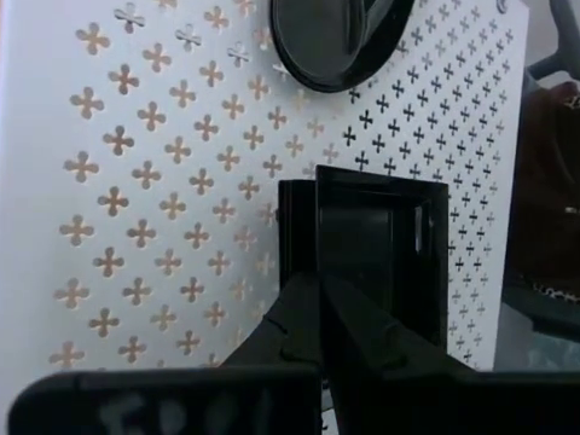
**Question:** Which is further off, the perforated board at x=139, y=206 or point x=508, y=164?
**Answer:** point x=508, y=164

**Question:** What distance is point x=268, y=249 from the camera at?
**Answer:** ~12.9 centimetres

**Question:** How far away does point x=39, y=42 sit from the point where this was shot?
**Answer:** ~9.0 centimetres

**Question:** Is point x=119, y=148 more distant from the camera than 19 centimetres? Write 1 for yes and 0 for no.
**Answer:** 0

**Question:** Point x=74, y=135 is it farther from camera than point x=360, y=366? Write 1 for yes and 0 for no.
**Answer:** 1

**Question:** How much distance separates the camera from point x=71, y=133?
**Answer:** ~9.5 centimetres

**Question:** What's the straight distance from the perforated board at x=139, y=206 over to point x=360, y=366?
**Answer:** ~7.1 centimetres

**Question:** What's the spatial distance between point x=39, y=42 and point x=71, y=133?
**Answer:** ~2.1 centimetres

